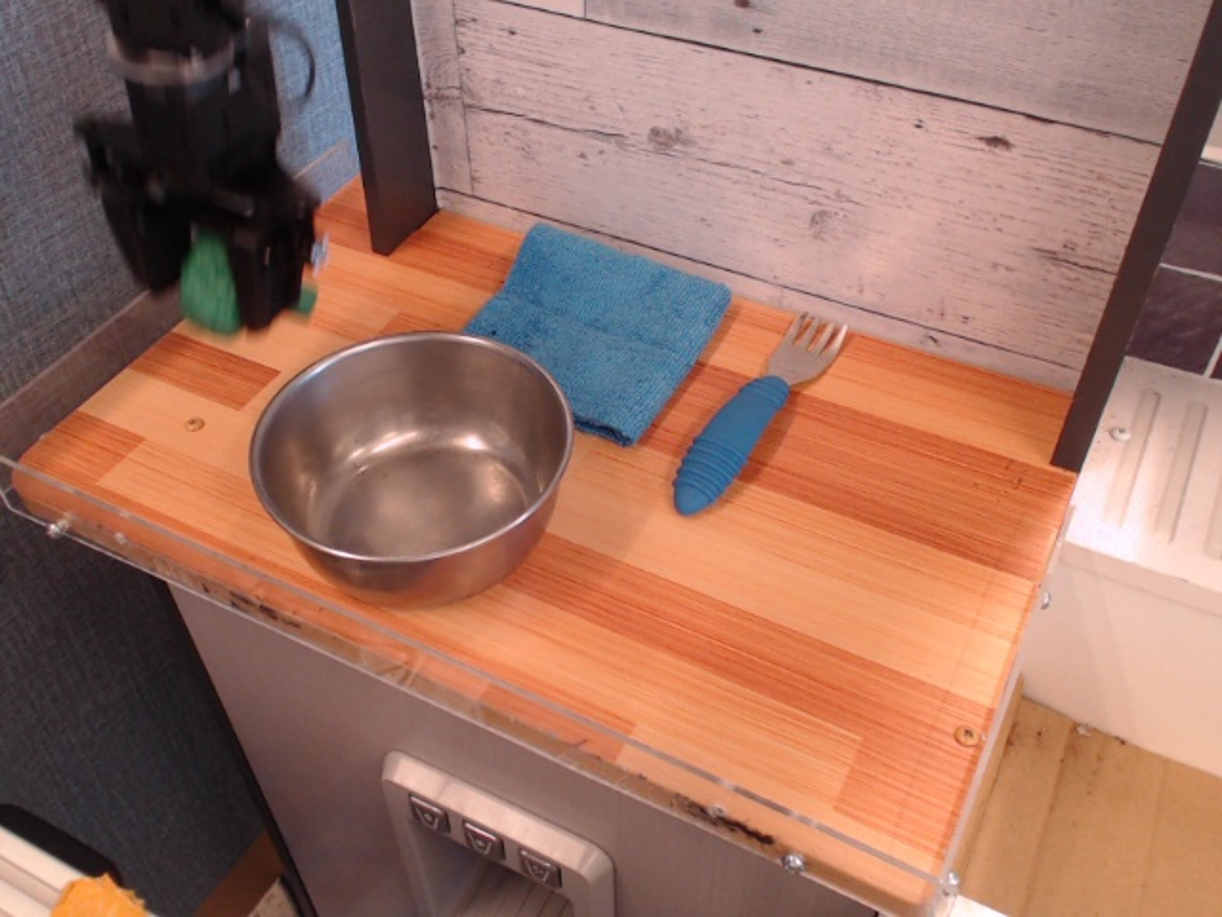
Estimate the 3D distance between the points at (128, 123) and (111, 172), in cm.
1.9
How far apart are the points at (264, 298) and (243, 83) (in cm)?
7.6
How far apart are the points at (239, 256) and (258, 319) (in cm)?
3.0
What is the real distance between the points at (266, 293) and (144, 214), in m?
0.058
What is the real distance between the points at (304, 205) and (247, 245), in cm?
2.7
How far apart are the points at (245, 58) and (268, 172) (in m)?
0.039
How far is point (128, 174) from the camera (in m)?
0.429
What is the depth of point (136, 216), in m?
0.434
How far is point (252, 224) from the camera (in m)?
0.418
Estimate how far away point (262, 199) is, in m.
0.405
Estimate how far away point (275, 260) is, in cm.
42.4
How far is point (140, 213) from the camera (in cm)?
43.3
